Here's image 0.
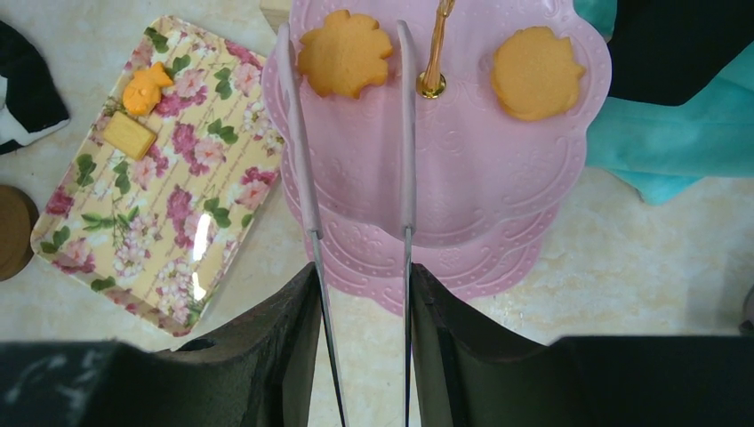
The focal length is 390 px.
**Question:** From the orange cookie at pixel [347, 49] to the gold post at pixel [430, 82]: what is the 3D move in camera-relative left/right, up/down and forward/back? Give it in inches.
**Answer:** right by 1.5 inches, then down by 0.6 inches, then forward by 0.0 inches

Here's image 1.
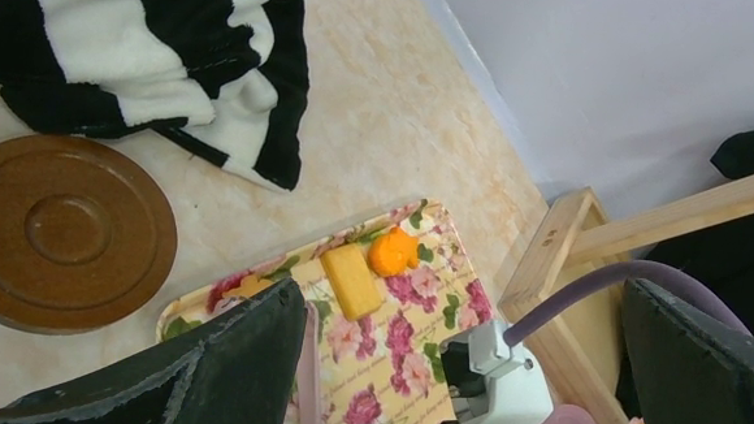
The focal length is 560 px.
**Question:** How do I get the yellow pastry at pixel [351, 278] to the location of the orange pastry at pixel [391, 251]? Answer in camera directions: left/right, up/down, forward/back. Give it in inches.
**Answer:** right by 1.1 inches, then up by 0.7 inches, then forward by 1.3 inches

